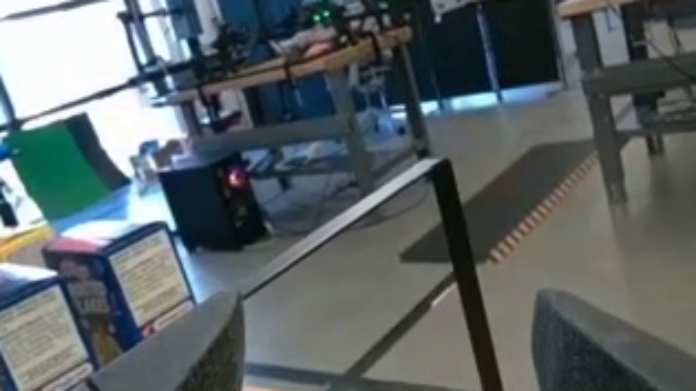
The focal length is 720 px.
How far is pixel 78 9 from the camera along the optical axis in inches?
189.35

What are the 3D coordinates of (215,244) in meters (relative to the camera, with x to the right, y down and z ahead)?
(-0.652, 0.240, 3.524)

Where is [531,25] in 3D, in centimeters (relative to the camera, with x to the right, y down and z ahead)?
(104.8, -97.1, 414.2)

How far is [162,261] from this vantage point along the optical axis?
1.321 ft

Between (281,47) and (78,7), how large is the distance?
2.054 metres

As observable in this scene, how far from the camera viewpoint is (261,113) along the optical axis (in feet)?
12.812

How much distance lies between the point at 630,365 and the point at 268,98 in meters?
3.930

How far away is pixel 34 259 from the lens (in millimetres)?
473

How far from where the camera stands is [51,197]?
13.070 feet

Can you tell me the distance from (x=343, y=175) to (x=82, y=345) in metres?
3.459

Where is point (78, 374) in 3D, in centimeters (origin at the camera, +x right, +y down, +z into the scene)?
(-13.8, 9.2, 36.4)

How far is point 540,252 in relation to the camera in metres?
2.475

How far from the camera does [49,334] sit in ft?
1.170

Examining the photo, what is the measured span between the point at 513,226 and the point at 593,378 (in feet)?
8.923

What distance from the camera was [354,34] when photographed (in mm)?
3368

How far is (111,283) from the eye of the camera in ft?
1.257
